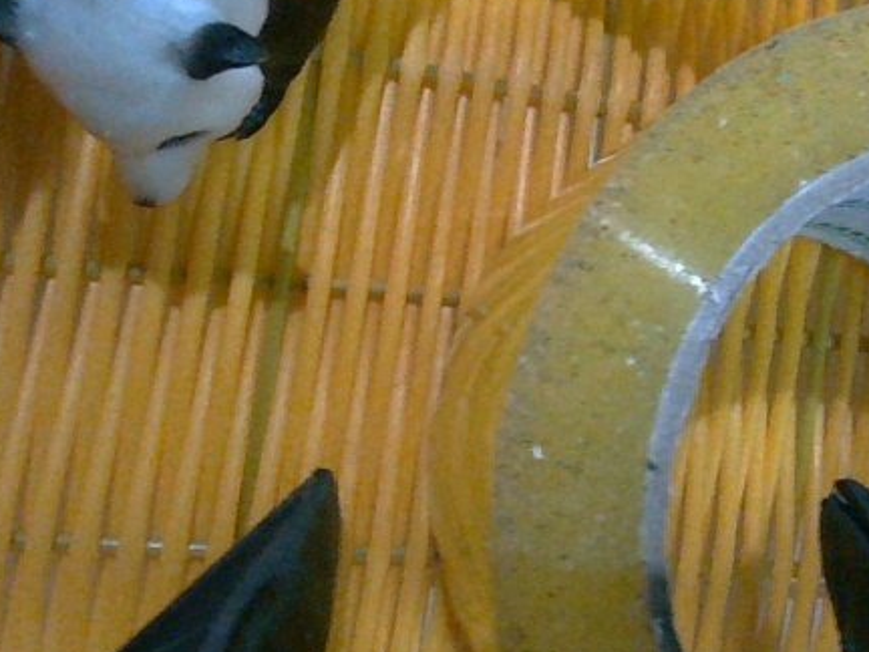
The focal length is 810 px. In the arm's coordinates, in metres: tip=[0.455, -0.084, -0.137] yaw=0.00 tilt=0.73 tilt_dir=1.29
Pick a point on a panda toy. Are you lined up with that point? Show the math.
Panda toy: at (161, 5)
Spot straight below the gripper: (569, 503)
Offset right in the picture: about -0.051 m
Offset up in the picture: about 0.050 m
Picture right, in the arm's axes = (cos(yaw), sin(yaw)) = (cos(0.00), sin(0.00)) = (1.000, 0.000)
Picture up, in the arm's axes = (-sin(yaw), cos(yaw)) = (0.000, 1.000)
Move = offset right * picture right + offset up * picture up = -0.051 * (1.000, 0.000) + 0.050 * (0.000, 1.000) = (-0.051, 0.050) m
Target = tip + move = (0.455, -0.084) + (-0.051, 0.050) = (0.404, -0.034) m
Length of the move = sqrt((-0.051)^2 + 0.050^2) = 0.071 m
Lined up (within 0.02 m)? 0.071 >= 0.02, so no
